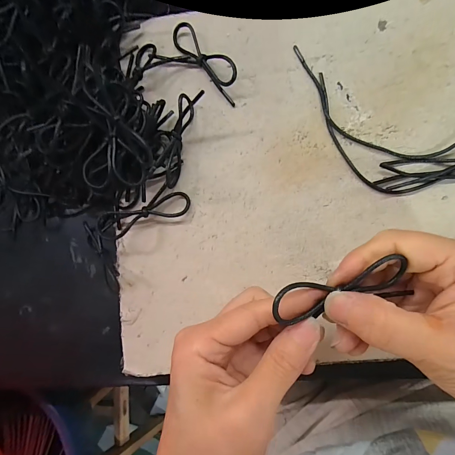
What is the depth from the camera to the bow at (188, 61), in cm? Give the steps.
Edge pixels: (143, 45), (235, 81)
Actual size across the line of sight: about 8.1 cm
Size in the image = sqrt((235 - 143)^2 + (81 - 45)^2) = 99 px
Focal length: about 290 px
Distance from the camera = focal length * actual size / size in the image = 290 * 8.1 / 99 = 23.7 cm
